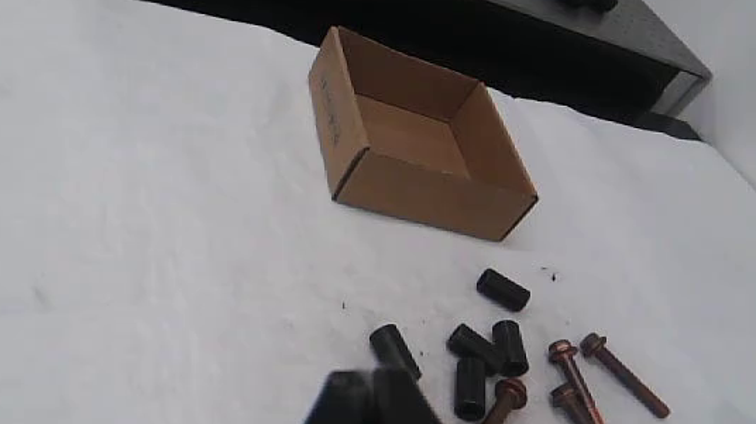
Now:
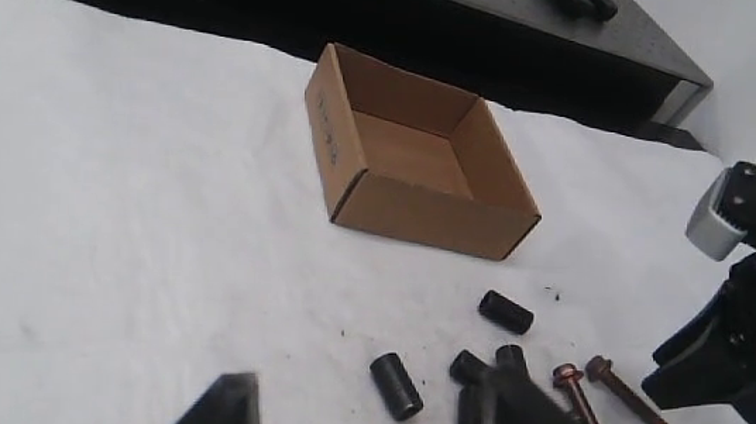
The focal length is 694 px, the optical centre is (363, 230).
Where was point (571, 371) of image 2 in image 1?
[566, 346]
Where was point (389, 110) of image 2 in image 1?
[391, 94]
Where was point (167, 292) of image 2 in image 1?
[174, 261]
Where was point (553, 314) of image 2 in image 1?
[549, 293]
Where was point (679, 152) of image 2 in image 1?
[676, 142]
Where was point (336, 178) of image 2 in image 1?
[338, 157]
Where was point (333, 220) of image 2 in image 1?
[335, 198]
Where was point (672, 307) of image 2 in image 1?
[666, 290]
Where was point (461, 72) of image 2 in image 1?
[462, 60]
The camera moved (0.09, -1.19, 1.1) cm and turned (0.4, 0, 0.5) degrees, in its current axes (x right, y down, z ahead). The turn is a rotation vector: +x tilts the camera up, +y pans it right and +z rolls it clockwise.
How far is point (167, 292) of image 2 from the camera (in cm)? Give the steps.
Same point in image 1: (174, 261)
Lens distortion: small
With the camera's turn undone = (174, 261) rotated by (-0.4, 0, -0.5) degrees = (174, 268)
Disparity in y = 268 - 292 = -24 px
Pixels from centre = 268 - 230 = 38 px
Depth = (focal length * move down - pixels from centre * move ahead) / disparity = (694 * (-1.19) - 38 * 1.1) / (-24) = (-825.86 - 41.8) / (-24) = -867.66 / (-24) = 36.2 cm
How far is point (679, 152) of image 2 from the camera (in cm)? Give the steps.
Same point in image 1: (676, 142)
Lens distortion: small
With the camera's turn undone = (676, 142) rotated by (-0.4, 0, -0.5) degrees = (675, 144)
Disparity in y = 144 - 152 = -8 px, too small to triangulate
Estimated depth ≈ 88.5 cm
